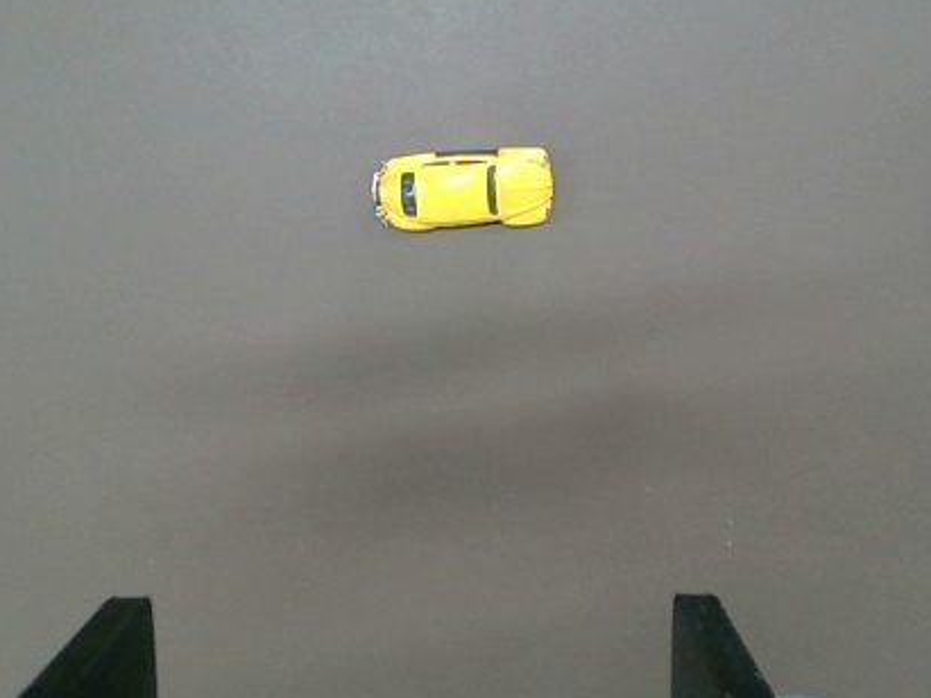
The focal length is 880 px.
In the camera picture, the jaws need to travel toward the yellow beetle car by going up.
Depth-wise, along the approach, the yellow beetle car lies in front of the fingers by 37 centimeters.
